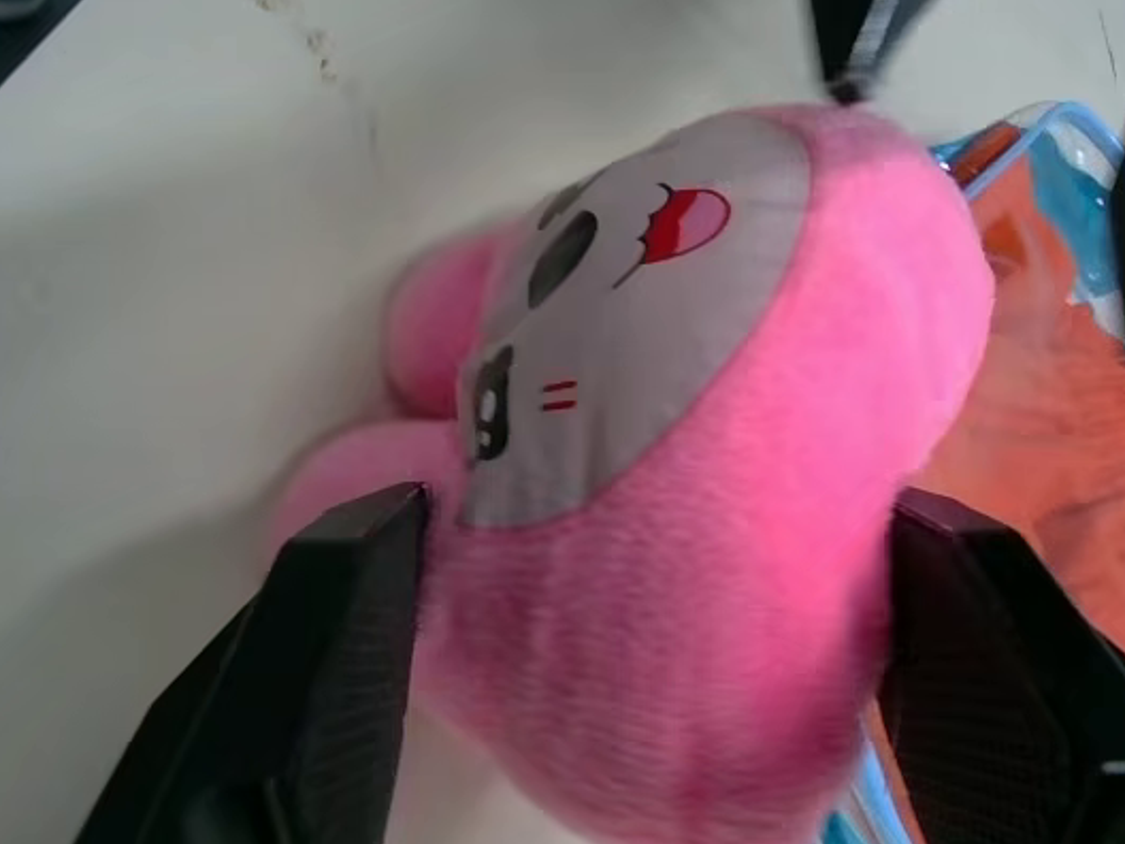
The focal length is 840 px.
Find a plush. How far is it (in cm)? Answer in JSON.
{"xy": [674, 627], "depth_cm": 7.6}
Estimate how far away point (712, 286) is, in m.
0.083
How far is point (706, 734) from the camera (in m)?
0.077
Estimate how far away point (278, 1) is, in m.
0.168
